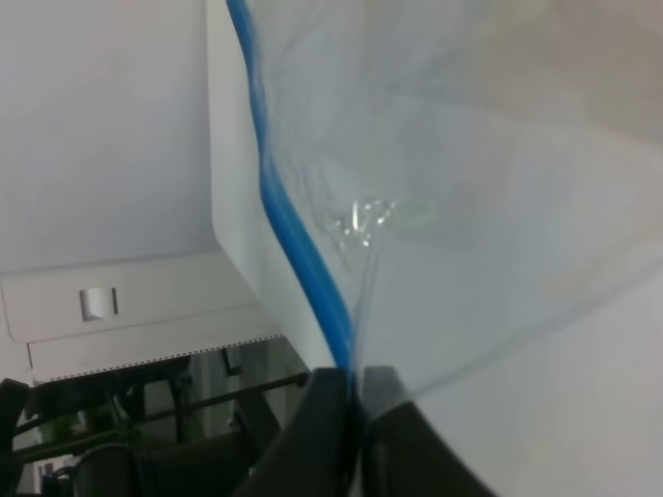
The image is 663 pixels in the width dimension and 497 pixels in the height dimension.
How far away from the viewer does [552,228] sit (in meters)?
0.277

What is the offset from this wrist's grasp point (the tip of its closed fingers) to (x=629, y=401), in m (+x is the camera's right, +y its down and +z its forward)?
(0.113, 0.030, 0.130)

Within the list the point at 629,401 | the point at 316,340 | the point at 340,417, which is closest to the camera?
the point at 340,417

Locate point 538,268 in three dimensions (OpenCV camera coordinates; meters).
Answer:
(0.093, 0.009, 0.289)

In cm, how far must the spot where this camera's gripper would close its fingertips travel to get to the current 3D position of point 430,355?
25.3

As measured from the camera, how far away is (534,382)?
29.9 cm

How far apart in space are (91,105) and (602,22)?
2.054ft

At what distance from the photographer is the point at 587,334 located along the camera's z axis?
26.8cm

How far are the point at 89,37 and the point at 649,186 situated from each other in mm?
616

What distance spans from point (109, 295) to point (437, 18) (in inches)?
41.35

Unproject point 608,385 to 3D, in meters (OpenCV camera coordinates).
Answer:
(0.112, 0.055, 0.259)

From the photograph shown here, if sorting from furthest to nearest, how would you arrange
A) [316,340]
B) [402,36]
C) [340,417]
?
[316,340]
[402,36]
[340,417]

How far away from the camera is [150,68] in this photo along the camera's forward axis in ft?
2.366

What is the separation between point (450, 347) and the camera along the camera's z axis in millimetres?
350

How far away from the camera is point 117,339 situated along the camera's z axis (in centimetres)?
132.5

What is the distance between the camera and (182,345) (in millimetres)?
1408

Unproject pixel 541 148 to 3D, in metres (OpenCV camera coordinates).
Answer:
(0.090, -0.044, 0.277)

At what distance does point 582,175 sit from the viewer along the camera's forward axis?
0.259 meters

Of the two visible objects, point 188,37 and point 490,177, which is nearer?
point 490,177

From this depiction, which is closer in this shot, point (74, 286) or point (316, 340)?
point (316, 340)

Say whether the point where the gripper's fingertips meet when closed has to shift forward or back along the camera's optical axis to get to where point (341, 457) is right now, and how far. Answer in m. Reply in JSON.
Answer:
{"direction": "back", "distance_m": 0.032}

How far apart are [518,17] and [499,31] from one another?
0.015 m

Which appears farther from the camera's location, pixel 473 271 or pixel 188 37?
pixel 188 37

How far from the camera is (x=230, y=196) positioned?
65.7 centimetres

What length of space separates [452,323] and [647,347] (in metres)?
0.120

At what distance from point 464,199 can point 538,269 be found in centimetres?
5.8

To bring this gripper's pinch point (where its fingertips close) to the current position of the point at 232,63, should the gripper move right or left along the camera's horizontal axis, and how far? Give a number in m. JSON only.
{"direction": "left", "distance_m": 0.097}
